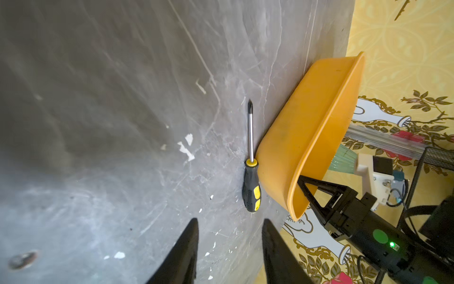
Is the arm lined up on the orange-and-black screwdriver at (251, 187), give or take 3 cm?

No

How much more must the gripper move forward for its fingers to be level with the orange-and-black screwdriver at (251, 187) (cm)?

10.5 cm forward.

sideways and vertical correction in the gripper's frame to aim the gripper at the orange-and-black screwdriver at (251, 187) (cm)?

3.2 cm right; 6.9 cm down.

